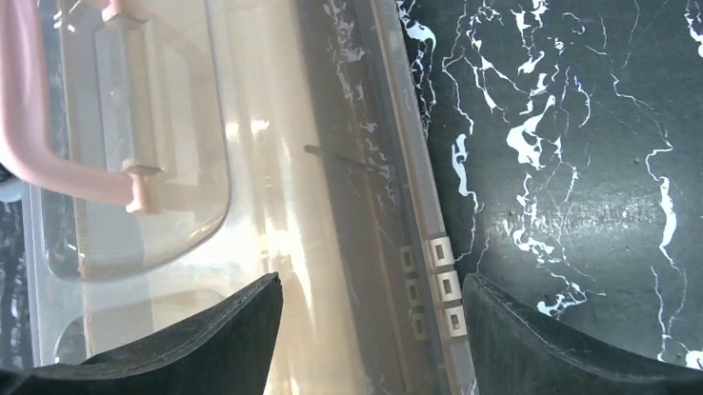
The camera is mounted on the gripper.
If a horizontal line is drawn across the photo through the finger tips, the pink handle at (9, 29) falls above it.
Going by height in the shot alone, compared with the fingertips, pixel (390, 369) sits lower.
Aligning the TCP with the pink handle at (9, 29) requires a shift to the left.
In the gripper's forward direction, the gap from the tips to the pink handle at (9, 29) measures 7.7 cm.
